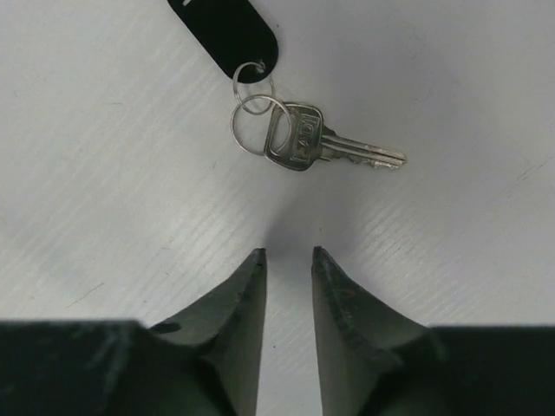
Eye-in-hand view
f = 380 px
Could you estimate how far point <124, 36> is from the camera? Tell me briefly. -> In this image, the depth of point <124, 36> is roughly 138 millimeters.
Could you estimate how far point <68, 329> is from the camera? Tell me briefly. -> In this image, the depth of point <68, 329> is roughly 34 millimeters.
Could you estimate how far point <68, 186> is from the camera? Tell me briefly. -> In this image, the depth of point <68, 186> is roughly 156 millimeters.
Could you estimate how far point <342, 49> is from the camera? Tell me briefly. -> In this image, the depth of point <342, 49> is roughly 131 millimeters.
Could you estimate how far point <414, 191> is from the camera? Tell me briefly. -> In this image, the depth of point <414, 191> is roughly 143 millimeters.
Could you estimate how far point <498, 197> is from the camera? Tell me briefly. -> In this image, the depth of point <498, 197> is roughly 140 millimeters.
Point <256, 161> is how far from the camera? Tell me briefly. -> Looking through the camera, point <256, 161> is about 146 millimeters away.
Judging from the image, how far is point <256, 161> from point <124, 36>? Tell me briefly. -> A straight line from point <256, 161> to point <124, 36> would be 65 millimeters long.
